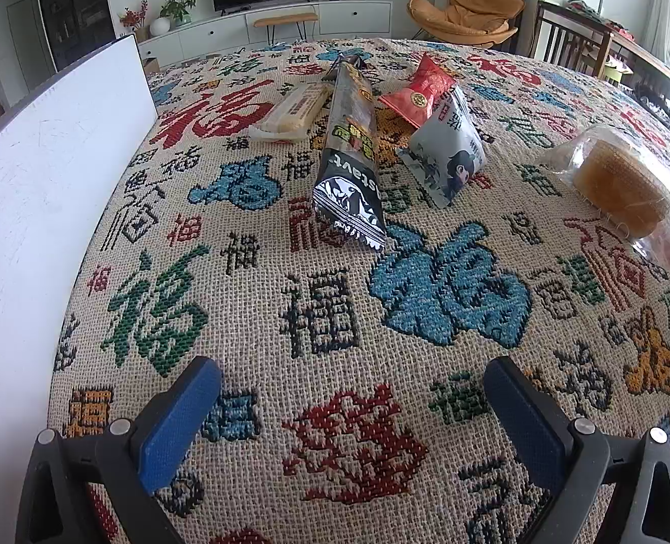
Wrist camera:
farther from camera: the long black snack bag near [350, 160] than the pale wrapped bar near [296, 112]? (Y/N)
N
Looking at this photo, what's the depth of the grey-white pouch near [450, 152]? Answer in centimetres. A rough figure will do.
About 15 cm
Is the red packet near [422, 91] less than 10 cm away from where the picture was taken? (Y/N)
N
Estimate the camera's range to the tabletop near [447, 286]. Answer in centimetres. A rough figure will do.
About 13 cm
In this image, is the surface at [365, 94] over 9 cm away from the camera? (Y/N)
Y
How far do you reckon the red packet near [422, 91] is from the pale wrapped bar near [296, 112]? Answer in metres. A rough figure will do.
About 0.10 m
